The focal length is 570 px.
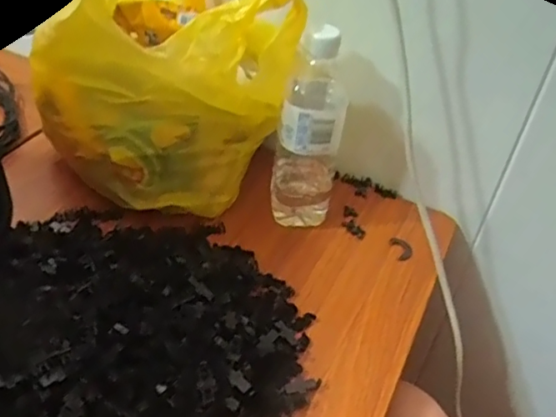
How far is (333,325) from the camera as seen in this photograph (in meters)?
0.54

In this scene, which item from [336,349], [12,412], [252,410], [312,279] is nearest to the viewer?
[12,412]

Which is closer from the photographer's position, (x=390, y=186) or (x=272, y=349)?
(x=272, y=349)

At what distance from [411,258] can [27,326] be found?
0.38m

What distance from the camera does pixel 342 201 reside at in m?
0.67

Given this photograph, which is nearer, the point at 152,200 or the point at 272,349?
the point at 272,349

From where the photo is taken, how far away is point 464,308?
2.486ft

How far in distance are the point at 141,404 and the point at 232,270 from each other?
0.548ft

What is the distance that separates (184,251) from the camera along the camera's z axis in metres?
0.55

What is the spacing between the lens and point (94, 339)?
42.0 centimetres

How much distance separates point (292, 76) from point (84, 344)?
0.32 m

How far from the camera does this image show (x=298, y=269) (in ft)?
2.02

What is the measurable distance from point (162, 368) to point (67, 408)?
6.9cm

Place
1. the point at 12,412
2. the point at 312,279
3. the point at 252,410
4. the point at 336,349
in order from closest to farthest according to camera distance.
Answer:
the point at 12,412 → the point at 252,410 → the point at 336,349 → the point at 312,279

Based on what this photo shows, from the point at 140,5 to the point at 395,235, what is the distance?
1.220 ft

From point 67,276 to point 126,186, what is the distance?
0.13 m

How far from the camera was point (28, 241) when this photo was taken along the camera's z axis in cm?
56.9

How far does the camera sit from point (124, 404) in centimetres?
40.6

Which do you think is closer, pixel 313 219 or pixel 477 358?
pixel 313 219

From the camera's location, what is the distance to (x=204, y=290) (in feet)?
1.61

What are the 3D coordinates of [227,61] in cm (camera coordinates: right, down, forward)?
(-4.3, -12.6, 49.1)

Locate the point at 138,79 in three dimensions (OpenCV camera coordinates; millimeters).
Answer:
(-124, -115, 509)

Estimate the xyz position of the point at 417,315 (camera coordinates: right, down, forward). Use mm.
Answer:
(135, 104, 556)
